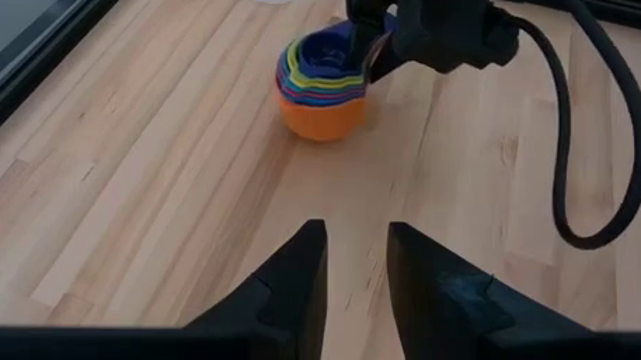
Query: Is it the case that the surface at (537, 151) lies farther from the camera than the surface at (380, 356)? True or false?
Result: true
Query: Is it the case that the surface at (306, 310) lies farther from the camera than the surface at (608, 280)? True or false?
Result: false
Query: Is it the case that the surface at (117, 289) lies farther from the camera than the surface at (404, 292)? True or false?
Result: true
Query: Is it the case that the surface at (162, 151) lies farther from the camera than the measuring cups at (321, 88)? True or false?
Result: true
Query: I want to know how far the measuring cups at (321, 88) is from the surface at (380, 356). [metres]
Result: 0.212 m
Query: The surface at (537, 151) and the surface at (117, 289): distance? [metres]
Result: 0.399 m
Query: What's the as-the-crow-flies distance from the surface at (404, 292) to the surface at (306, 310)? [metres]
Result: 0.034 m
